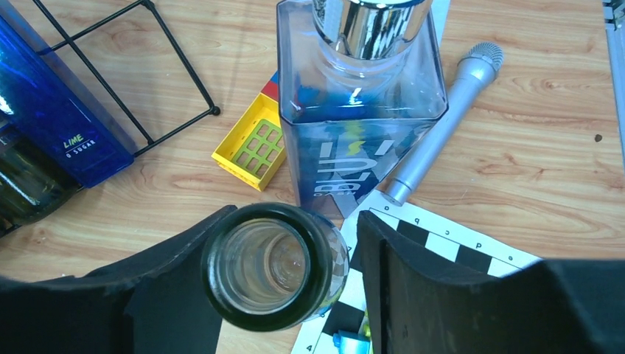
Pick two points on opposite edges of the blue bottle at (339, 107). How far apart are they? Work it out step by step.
Real size ≈ 5.8 cm
Edges: (279, 109), (447, 106)
Size in the image = √((447 − 279)² + (109 − 106)²) = 168 px
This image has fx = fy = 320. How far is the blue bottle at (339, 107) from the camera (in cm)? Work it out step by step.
Distance = focal length × real size ÷ size in the image = 320 × 5.8 ÷ 168 = 11.0 cm
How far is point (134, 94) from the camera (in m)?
0.410
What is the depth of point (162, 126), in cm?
39.8
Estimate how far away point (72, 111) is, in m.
0.302
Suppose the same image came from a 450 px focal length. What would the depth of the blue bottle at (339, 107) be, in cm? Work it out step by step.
Distance = focal length × real size ÷ size in the image = 450 × 5.8 ÷ 168 = 15.5 cm
